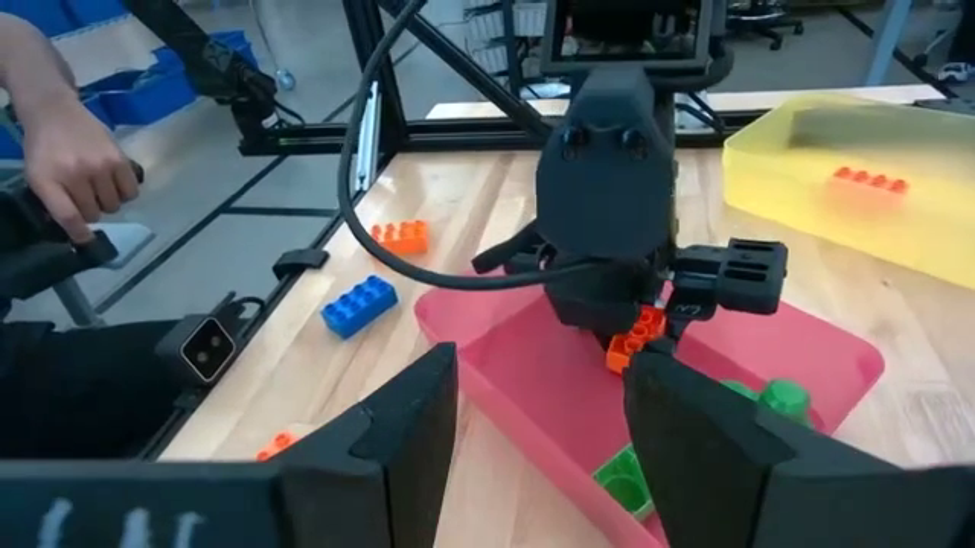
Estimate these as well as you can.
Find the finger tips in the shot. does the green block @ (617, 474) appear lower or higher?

Lower.

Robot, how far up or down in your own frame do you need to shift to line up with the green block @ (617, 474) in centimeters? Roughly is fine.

Down by 15 cm.

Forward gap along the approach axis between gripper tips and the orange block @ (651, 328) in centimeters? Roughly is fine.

About 21 cm.

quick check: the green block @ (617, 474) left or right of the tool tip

Right.

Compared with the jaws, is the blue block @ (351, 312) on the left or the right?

Left.

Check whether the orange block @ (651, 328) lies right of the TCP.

Yes.

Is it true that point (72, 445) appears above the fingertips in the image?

No.

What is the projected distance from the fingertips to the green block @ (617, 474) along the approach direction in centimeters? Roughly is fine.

About 13 cm.

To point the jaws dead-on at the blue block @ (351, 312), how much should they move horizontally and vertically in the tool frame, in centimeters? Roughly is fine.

Left by 14 cm, then down by 13 cm.

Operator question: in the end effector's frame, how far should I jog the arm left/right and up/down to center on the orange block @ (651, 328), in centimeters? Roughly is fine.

Right by 10 cm, then down by 10 cm.

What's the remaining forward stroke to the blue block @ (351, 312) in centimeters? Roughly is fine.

About 31 cm.

